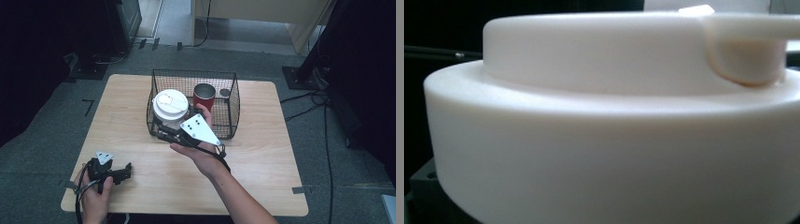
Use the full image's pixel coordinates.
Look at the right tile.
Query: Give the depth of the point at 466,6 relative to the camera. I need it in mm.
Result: roughly 1026 mm
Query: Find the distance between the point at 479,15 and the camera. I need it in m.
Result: roughly 1.076 m
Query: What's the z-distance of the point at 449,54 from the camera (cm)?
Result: roughly 94.4 cm
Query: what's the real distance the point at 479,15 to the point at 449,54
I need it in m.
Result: roughly 0.232 m
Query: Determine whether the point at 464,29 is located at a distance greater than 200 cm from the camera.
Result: no
